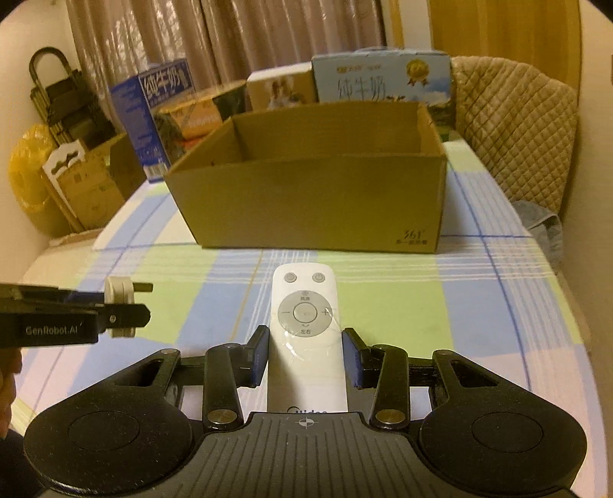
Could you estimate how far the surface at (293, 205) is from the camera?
314 mm
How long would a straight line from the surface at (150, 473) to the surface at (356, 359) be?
80 mm
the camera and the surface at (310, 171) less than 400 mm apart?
yes
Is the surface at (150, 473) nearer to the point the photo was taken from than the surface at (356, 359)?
yes
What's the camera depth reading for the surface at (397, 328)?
262 mm
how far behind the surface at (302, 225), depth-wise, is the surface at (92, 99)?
984 mm
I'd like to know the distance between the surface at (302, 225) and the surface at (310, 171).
74 mm
